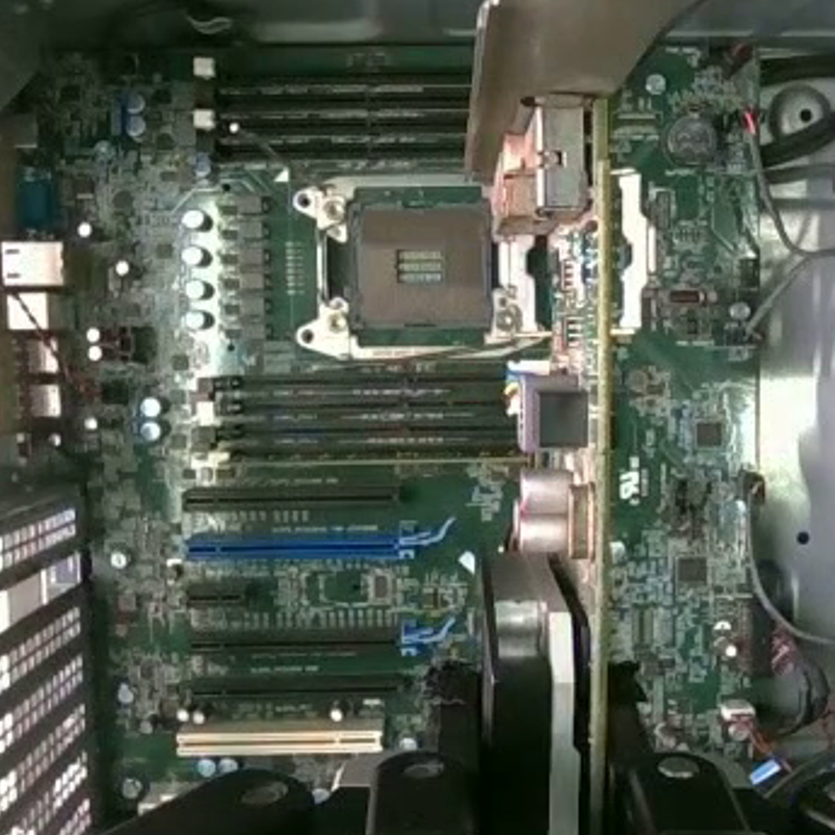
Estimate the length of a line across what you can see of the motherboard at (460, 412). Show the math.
True size ≈ 28.9 cm
Opposite edges: (64, 434), (752, 396)
Size in pixels = √((752 − 64)² + (434 − 396)²) = 689 px
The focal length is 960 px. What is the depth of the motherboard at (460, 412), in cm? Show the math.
Distance from the camera = focal length × true size ÷ size in pixels = 960 × 28.9 ÷ 689 = 40.3 cm
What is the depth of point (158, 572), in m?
0.402
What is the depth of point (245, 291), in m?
0.391
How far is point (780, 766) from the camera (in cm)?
41.3
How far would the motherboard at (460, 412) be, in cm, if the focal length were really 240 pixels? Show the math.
Distance from the camera = focal length × true size ÷ size in pixels = 240 × 28.9 ÷ 689 = 10.1 cm
